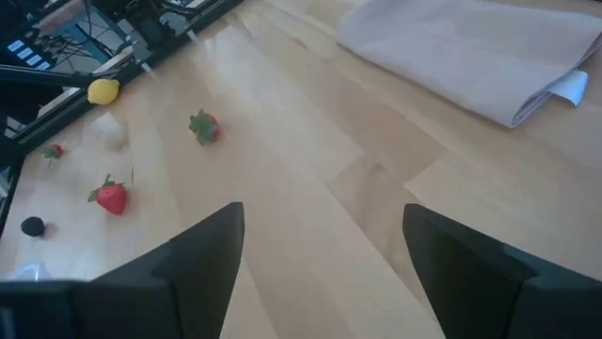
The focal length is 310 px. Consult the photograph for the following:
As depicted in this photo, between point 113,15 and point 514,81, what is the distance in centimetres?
59.2

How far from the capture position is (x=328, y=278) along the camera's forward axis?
223 mm

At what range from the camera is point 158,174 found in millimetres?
384

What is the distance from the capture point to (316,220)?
0.838 feet

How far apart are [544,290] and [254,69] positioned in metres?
0.436

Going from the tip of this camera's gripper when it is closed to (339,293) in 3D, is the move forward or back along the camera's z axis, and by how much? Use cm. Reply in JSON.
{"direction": "forward", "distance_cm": 10.5}

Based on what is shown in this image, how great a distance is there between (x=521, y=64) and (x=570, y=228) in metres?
0.141

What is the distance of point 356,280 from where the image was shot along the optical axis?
0.703 feet

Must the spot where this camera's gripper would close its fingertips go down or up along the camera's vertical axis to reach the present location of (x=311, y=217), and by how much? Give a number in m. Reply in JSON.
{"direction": "down", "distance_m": 0.022}

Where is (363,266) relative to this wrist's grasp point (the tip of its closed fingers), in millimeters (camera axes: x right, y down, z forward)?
(35, 50, 109)

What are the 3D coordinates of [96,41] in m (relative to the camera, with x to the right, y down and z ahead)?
(-1.146, -0.723, 1.709)

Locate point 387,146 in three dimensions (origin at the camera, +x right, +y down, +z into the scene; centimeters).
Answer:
(7.8, -2.1, 27.1)

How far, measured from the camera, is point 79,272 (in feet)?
1.103

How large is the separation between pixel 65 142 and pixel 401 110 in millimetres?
598

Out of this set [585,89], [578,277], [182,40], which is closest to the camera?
[578,277]

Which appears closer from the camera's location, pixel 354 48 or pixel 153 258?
pixel 153 258

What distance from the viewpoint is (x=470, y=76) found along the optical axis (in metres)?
0.264

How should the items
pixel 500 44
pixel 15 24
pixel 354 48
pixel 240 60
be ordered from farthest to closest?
1. pixel 15 24
2. pixel 240 60
3. pixel 354 48
4. pixel 500 44

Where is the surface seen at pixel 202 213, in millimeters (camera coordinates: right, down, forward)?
(-99, 44, 314)

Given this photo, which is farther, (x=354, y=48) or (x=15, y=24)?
(x=15, y=24)

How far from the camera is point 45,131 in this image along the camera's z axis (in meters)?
0.590

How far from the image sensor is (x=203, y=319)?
0.231 feet

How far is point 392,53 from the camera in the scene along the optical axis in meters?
0.322

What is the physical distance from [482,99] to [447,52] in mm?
76

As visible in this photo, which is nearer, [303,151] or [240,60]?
[303,151]

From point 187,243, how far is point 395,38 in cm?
33.8

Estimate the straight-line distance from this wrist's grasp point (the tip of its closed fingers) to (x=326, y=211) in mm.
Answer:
149
